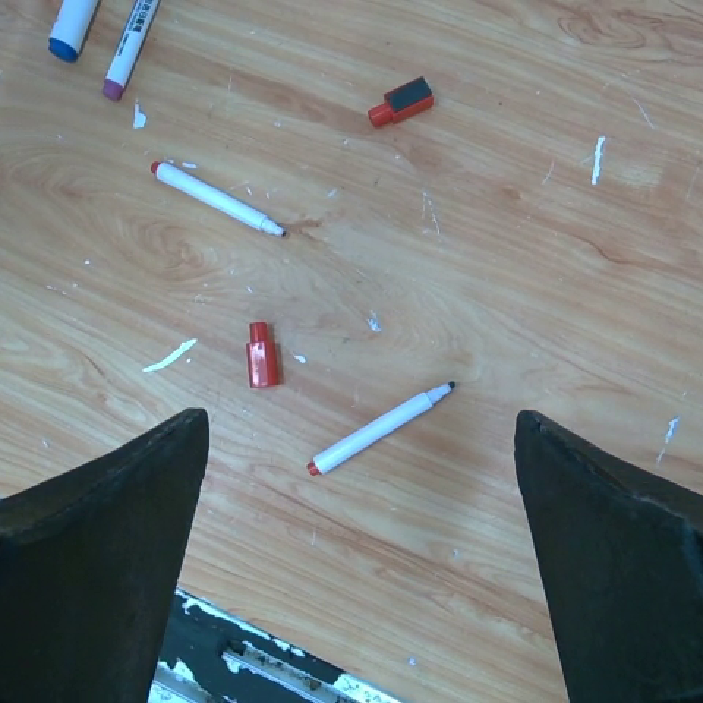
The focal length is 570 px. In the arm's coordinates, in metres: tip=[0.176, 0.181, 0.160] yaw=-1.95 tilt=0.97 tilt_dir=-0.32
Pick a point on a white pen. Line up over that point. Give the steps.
White pen: pixel (384, 425)
Going straight down, the gripper lands at: (377, 413)
Gap right in the picture ≈ 0.004 m
Gap up in the picture ≈ -0.006 m
Picture right, in the arm's axes = (cos(yaw), sin(yaw)) = (cos(-1.95), sin(-1.95)) = (-0.370, -0.929)
Picture up, in the arm's axes = (-sin(yaw), cos(yaw)) = (0.929, -0.370)
Move = gap right × picture right + gap up × picture up = 0.004 × (-0.370, -0.929) + (-0.006) × (0.929, -0.370) = (-0.007, -0.001) m
Goal = tip + move = (0.176, 0.181) + (-0.007, -0.001) = (0.169, 0.180) m
Length of the move = √((-0.007)² + (-0.001)²) = 0.007 m
Lined up already (within 0.02 m)? 0.007 < 0.02, so yes
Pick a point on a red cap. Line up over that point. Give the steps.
Red cap: pixel (259, 350)
Going straight down, the gripper lands at: (377, 413)
Gap right in the picture ≈ -0.059 m
Gap up in the picture ≈ 0.032 m
Picture right, in the arm's axes = (cos(yaw), sin(yaw)) = (cos(-1.95), sin(-1.95)) = (-0.370, -0.929)
Picture up, in the arm's axes = (-sin(yaw), cos(yaw)) = (0.929, -0.370)
Move = gap right × picture right + gap up × picture up = -0.059 × (-0.370, -0.929) + 0.032 × (0.929, -0.370) = (0.052, 0.043) m
Goal = tip + move = (0.176, 0.181) + (0.052, 0.043) = (0.228, 0.224) m
Length of the move = √(0.052² + 0.043²) = 0.067 m
Lined up already (within 0.02 m)? 0.067 ≥ 0.02, so no
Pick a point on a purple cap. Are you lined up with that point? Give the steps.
Purple cap: pixel (113, 91)
Going straight down, the gripper lands at: (377, 413)
Gap right in the picture ≈ -0.146 m
Gap up in the picture ≈ 0.179 m
Picture right, in the arm's axes = (cos(yaw), sin(yaw)) = (cos(-1.95), sin(-1.95)) = (-0.370, -0.929)
Picture up, in the arm's axes = (-sin(yaw), cos(yaw)) = (0.929, -0.370)
Move = gap right × picture right + gap up × picture up = -0.146 × (-0.370, -0.929) + 0.179 × (0.929, -0.370) = (0.220, 0.069) m
Goal = tip + move = (0.176, 0.181) + (0.220, 0.069) = (0.396, 0.250) m
Length of the move = √(0.220² + 0.069²) = 0.231 m
Lined up (within 0.02 m)? 0.231 ≥ 0.02, so no
